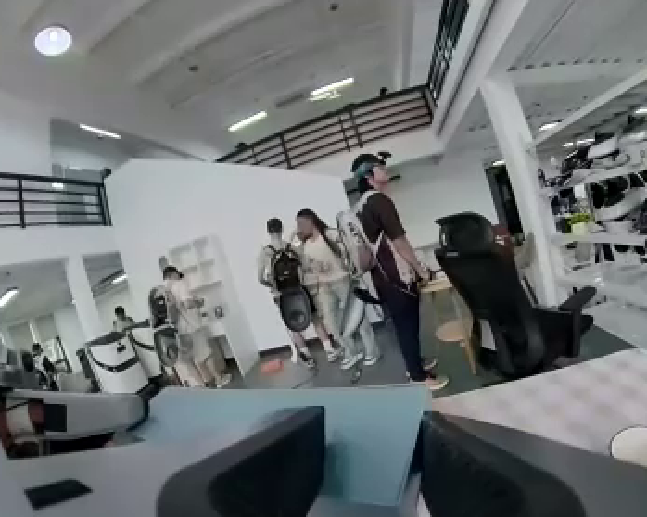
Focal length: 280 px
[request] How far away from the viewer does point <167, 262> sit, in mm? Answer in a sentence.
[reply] Relative to the camera, point <167, 262> sits at a depth of 3845 millimeters.
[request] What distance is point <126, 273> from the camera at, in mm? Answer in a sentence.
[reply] The distance from the camera to point <126, 273> is 4173 millimeters.
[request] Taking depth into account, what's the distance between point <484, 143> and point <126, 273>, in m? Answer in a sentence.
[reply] Measured in 3D, the distance from point <484, 143> to point <126, 273> is 6.940 meters.
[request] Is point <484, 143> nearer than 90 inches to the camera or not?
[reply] Nope.
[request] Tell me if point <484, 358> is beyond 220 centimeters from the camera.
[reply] Nope.
